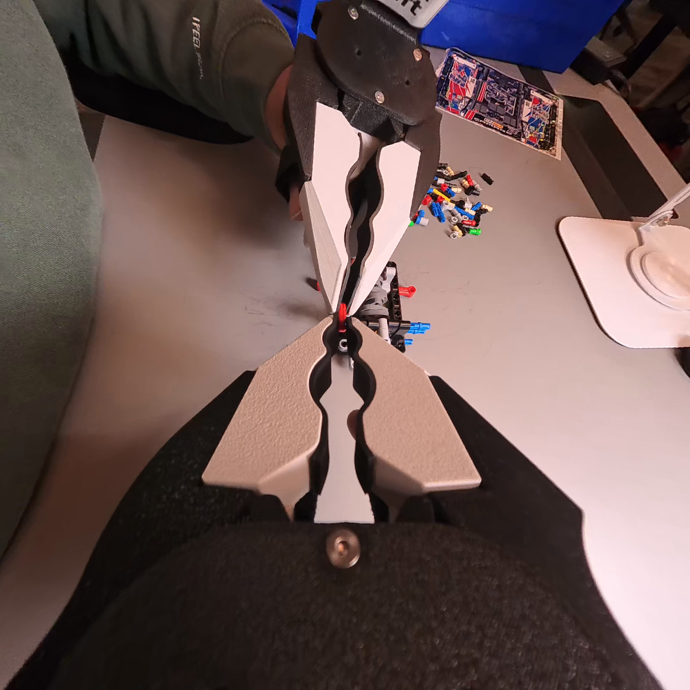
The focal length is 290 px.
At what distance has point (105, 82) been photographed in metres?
0.272

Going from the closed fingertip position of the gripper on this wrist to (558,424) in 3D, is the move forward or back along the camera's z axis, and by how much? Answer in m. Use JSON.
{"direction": "forward", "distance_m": 0.091}

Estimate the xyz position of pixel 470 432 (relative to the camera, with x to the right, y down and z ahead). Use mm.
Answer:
(33, 23, 75)

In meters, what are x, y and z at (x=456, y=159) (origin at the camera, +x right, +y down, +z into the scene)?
(0.138, -0.229, 0.356)

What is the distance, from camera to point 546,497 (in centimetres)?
6.1

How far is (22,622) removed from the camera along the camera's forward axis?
0.146m

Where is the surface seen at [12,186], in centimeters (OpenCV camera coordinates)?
(-17.6, -8.4, 15.3)

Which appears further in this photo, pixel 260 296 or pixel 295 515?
pixel 260 296

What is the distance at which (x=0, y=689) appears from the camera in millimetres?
137

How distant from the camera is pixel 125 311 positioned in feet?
0.704

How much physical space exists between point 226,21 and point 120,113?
150 millimetres

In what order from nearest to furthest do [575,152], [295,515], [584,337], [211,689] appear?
[211,689] < [295,515] < [584,337] < [575,152]

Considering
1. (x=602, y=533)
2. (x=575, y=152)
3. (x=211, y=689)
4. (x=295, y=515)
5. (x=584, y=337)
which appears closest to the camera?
(x=211, y=689)

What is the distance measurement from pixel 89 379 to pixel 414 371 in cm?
21.8

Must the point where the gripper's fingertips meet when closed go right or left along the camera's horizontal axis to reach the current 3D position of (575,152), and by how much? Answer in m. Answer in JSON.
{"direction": "right", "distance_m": 0.327}

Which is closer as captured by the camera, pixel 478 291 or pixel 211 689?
pixel 211 689

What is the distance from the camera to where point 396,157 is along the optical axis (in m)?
0.160

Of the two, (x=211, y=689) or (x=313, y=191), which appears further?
(x=313, y=191)

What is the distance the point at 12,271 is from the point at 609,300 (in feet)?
1.572

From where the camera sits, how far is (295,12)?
383 millimetres

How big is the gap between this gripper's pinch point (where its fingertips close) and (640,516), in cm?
28.3

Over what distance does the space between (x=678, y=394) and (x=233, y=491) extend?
1.331 ft

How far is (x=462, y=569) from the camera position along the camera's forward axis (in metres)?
0.047

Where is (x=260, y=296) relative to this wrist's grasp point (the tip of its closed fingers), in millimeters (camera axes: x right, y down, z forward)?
(-70, -26, 87)

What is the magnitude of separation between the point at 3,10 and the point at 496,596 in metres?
0.325

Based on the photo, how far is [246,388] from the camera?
0.089 metres

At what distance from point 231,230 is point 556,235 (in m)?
0.355
